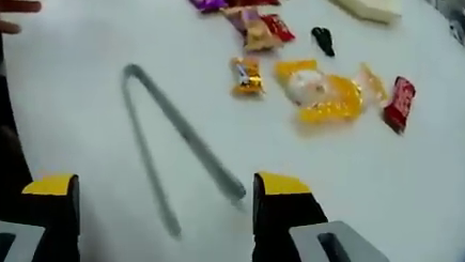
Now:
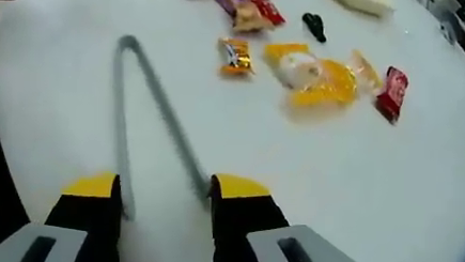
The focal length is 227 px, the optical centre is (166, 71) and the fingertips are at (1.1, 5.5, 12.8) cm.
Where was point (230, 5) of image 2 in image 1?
[241, 24]
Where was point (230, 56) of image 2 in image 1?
[241, 76]
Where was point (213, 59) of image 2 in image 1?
[226, 79]
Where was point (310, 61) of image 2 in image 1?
[317, 79]
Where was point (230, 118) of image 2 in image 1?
[242, 136]
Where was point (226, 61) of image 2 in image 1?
[237, 81]
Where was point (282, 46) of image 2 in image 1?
[291, 64]
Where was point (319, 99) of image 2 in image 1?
[326, 116]
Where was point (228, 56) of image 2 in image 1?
[239, 76]
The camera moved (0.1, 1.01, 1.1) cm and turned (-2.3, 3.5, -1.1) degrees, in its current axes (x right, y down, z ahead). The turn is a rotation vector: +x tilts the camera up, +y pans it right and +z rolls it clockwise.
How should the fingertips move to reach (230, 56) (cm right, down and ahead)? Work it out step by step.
Same point in image 1: (241, 76)
Lens distortion: too large to triangulate
Depth ≈ 17.7 cm
Right of the camera = (x − centre x) × depth ÷ focal length = (230 − 166) × 17.7 ÷ 227 = 5.0 cm
Down from the camera = (y − centre y) × depth ÷ focal length = (56 − 71) × 17.7 ÷ 227 = -1.2 cm
Offset = (right, down, depth) − fingertips = (5.0, -1.2, 17.7) − (1.1, 5.5, 12.8) = (3.9, -6.7, 4.9) cm
Between the fingers? no
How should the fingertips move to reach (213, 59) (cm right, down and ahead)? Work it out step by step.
Same point in image 1: (226, 79)
Lens distortion: small
Without the rotation = (226, 79) rotated by (2.3, -3.5, 1.1) degrees = (211, 71)
Shift in y = 71 − 59 = 12 px
Pixels from centre = 71 − 71 = 0 px
Depth = (focal length × move down − pixels from centre × move ahead) ÷ shift = (227 × 1.01 − 0 × 1.1) ÷ 12 = (229.27 − 0) ÷ 12 = 229.27 ÷ 12 = 19.1 cm
Right of the camera = (x − centre x) × depth ÷ focal length = (213 − 166) × 19.1 ÷ 227 = 4.0 cm
Down from the camera = (y − centre y) × depth ÷ focal length = (59 − 71) × 19.1 ÷ 227 = -1.0 cm
Offset = (right, down, depth) − fingertips = (4.0, -1.0, 19.1) − (1.1, 5.5, 12.8) = (2.9, -6.5, 6.3) cm
Between the fingers? no
